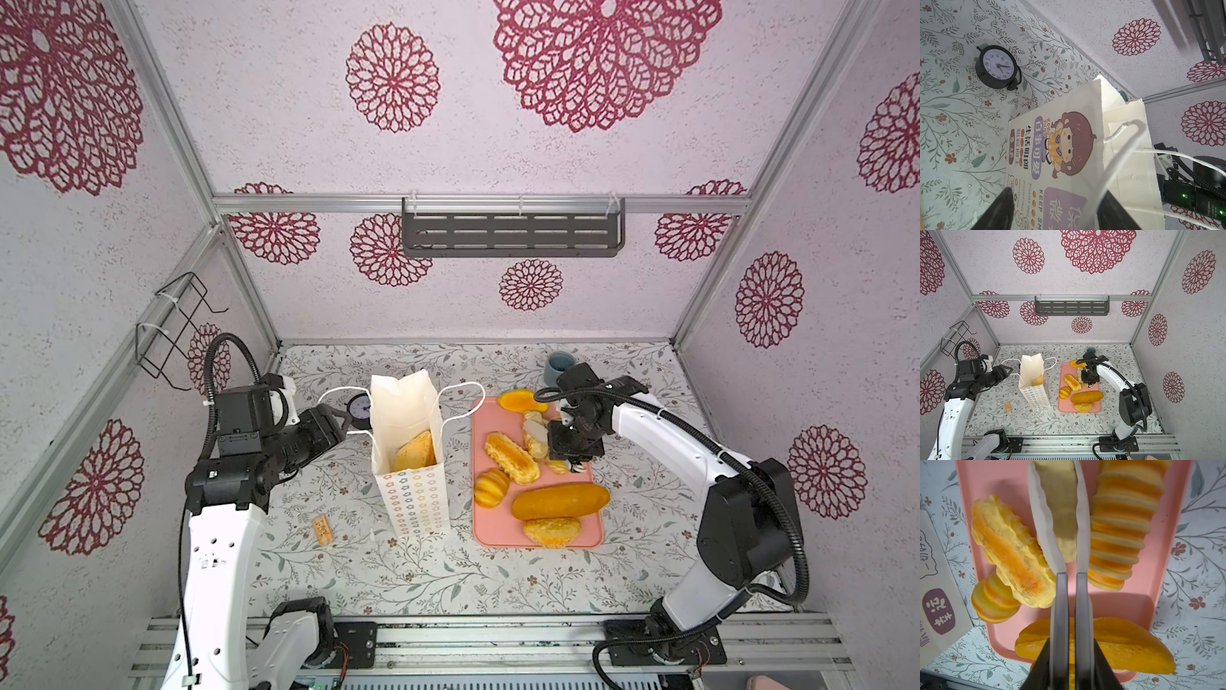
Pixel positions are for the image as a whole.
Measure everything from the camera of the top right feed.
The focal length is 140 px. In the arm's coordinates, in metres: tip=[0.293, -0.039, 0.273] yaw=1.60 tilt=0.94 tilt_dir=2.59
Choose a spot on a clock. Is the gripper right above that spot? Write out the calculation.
Clock: pixel (996, 66)
Spot straight below the gripper: (977, 168)
Offset right in the picture ≈ 0.007 m
Offset up in the picture ≈ 0.212 m
Picture right, in the arm's axes = (cos(yaw), sin(yaw)) = (cos(1.60), sin(1.60)) = (-0.029, 1.000)
Picture up, in the arm's axes = (-sin(yaw), cos(yaw)) = (-1.000, -0.029)
Move = offset right × picture right + offset up × picture up = 0.007 × (-0.029, 1.000) + 0.212 × (-1.000, -0.029) = (-0.212, 0.001) m
Target = tip + move = (0.293, -0.039) + (-0.212, 0.001) = (0.081, -0.038) m
Distance to move = √((-0.212)² + 0.001²) = 0.212 m
Lined up (within 0.02 m)? 0.212 ≥ 0.02, so no
